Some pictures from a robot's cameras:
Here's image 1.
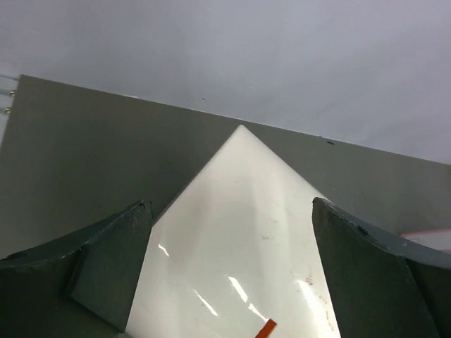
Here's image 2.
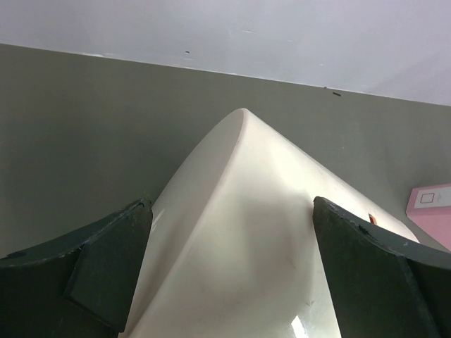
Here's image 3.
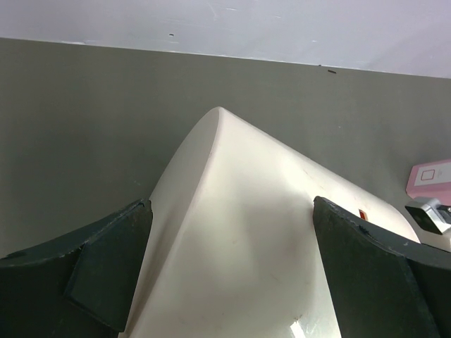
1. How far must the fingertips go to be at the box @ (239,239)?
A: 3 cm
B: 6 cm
A
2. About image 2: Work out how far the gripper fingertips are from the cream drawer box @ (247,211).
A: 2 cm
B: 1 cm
A
